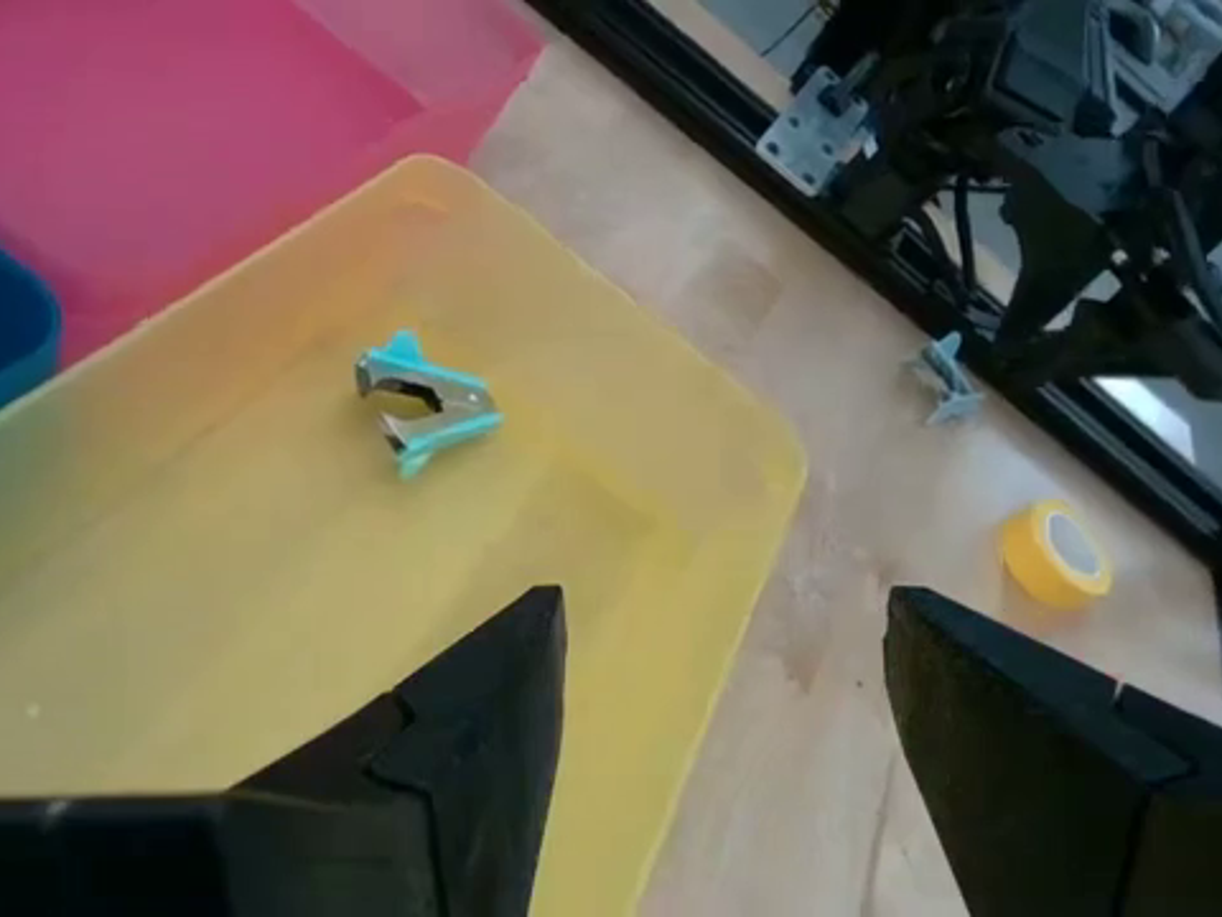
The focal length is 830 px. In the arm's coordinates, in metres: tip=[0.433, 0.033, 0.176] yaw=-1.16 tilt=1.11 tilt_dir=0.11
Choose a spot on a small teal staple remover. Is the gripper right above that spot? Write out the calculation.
Small teal staple remover: at (426, 406)
Where the gripper would land: (360, 878)
Offset right in the image ≈ -0.012 m, after correcting for the viewing angle (in raw pixels, the point is right of the landing spot)
Offset up in the image ≈ 0.163 m
Image right, in the arm's axes = (cos(yaw), sin(yaw)) = (cos(-1.16), sin(-1.16)) = (0.399, -0.917)
Image up, in the arm's axes = (-sin(yaw), cos(yaw)) = (0.917, 0.399)
Move = offset right × image right + offset up × image up = -0.012 × (0.399, -0.917) + 0.163 × (0.917, 0.399) = (0.145, 0.076) m
Goal = tip + move = (0.433, 0.033) + (0.145, 0.076) = (0.578, 0.109) m
Length of the move = √(0.145² + 0.076²) = 0.164 m
Lined up (within 0.02 m)? 0.164 ≥ 0.02, so no
